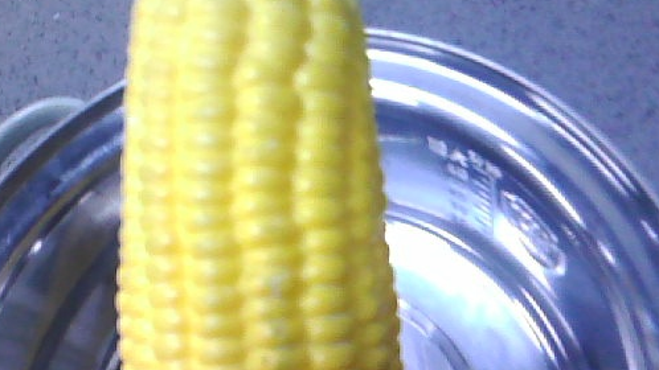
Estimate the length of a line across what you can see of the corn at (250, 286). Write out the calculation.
Actual size ~ 4.1 cm
Endpoints: (119, 289), (391, 283)
Size in the image = sqrt((391 - 119)**2 + (289 - 283)**2) = 272 px
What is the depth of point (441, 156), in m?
0.217
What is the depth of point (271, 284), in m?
0.087
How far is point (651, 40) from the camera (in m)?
0.334
